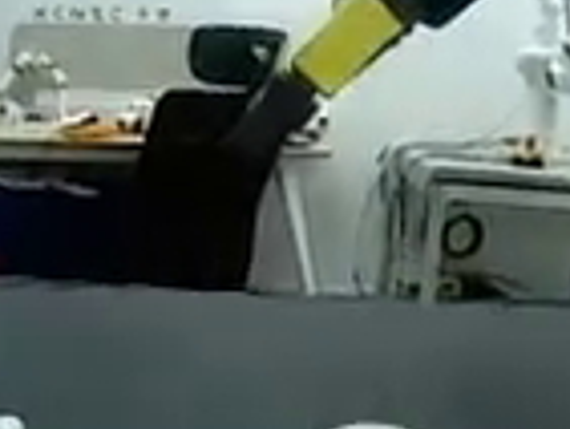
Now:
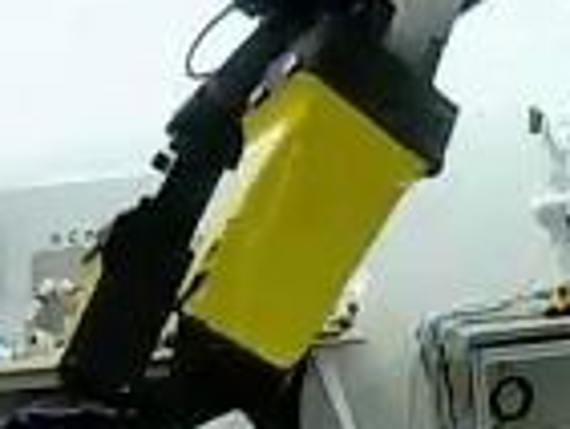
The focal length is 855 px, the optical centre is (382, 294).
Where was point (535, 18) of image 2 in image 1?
out of view
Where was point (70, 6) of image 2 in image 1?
out of view
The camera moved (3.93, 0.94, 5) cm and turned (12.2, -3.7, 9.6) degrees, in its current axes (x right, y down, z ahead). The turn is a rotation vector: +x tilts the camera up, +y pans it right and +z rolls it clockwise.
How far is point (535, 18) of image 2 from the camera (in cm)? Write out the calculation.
In image 1: out of view, so can't triangulate
Depth ≈ 310.6 cm
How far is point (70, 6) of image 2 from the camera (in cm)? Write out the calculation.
In image 1: out of view, so can't triangulate
Depth ≈ 306.9 cm
